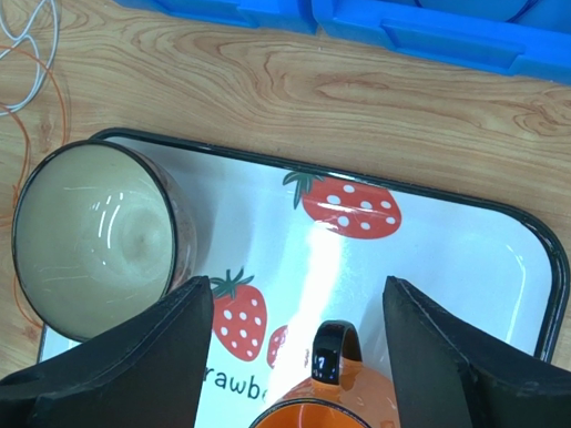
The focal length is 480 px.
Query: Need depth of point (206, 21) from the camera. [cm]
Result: 35.7 centimeters
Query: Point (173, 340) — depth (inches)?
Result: 4.1 inches
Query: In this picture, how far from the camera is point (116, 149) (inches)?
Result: 11.6 inches
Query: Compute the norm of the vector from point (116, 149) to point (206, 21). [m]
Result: 0.127 meters
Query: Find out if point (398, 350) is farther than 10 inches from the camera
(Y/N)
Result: N
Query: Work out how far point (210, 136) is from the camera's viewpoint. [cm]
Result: 35.4 centimeters
